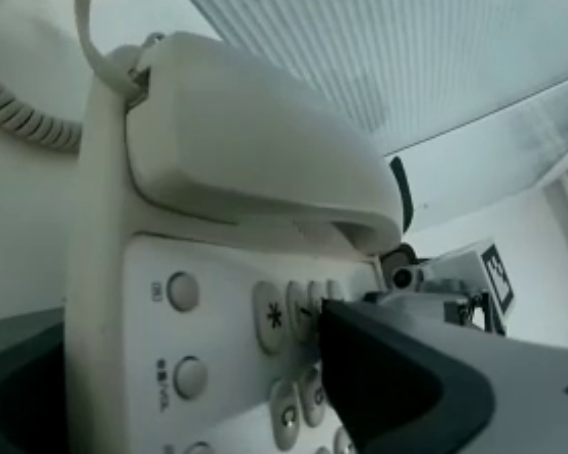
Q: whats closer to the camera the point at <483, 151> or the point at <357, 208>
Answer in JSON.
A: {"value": "point at <357, 208>"}
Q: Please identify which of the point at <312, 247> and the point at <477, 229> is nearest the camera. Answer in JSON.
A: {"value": "point at <312, 247>"}
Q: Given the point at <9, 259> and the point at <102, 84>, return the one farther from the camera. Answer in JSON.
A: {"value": "point at <9, 259>"}
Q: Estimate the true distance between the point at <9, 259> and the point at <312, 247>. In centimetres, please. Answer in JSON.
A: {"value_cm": 12.1}
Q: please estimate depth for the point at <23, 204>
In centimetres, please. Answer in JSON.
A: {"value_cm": 10.6}
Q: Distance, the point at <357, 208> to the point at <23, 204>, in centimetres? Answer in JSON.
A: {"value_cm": 13.7}
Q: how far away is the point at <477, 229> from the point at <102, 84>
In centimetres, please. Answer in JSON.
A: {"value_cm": 362.0}
